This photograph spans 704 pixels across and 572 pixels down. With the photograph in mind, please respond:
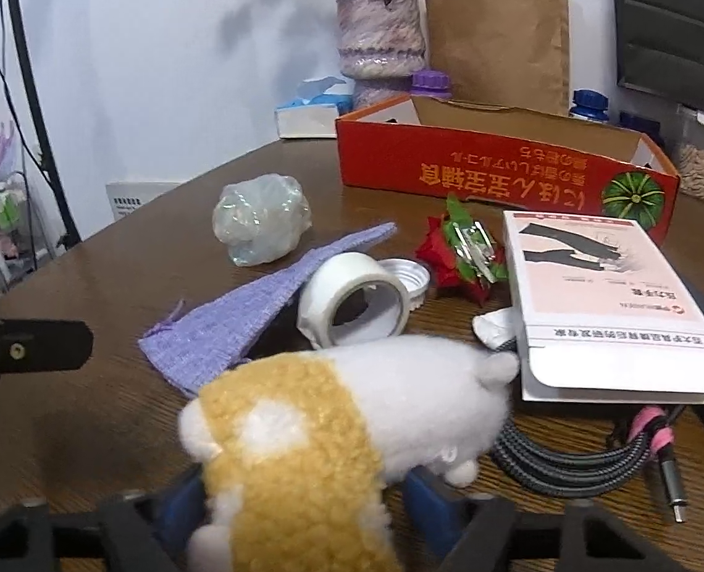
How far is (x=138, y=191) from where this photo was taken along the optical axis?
1.164 m

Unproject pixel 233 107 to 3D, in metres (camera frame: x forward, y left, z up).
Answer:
(0.914, 0.241, 0.392)

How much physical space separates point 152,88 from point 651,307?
1.116 metres

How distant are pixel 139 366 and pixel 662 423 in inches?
10.52

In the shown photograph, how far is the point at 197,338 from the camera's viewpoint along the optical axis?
241 millimetres

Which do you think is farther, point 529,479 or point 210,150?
point 210,150

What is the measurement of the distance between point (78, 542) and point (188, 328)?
18.7 centimetres

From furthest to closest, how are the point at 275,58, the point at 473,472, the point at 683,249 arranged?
the point at 275,58
the point at 683,249
the point at 473,472

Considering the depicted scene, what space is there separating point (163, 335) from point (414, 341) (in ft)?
0.527

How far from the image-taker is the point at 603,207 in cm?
35.8

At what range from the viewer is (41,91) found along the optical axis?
1143 mm

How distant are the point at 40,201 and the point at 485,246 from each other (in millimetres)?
1724

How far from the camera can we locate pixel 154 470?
6.84 inches

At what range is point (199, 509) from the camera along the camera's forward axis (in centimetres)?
10.0

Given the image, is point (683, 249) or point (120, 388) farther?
point (683, 249)

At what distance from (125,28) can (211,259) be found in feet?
3.133

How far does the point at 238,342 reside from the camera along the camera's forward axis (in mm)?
200

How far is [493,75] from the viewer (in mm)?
595

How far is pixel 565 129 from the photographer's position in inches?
20.88

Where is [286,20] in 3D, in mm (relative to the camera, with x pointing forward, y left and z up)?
(763, 109, 513)

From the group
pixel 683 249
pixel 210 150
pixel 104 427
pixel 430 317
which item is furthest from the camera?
pixel 210 150

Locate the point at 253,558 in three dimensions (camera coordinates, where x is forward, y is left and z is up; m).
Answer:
(0.088, 0.021, -0.060)
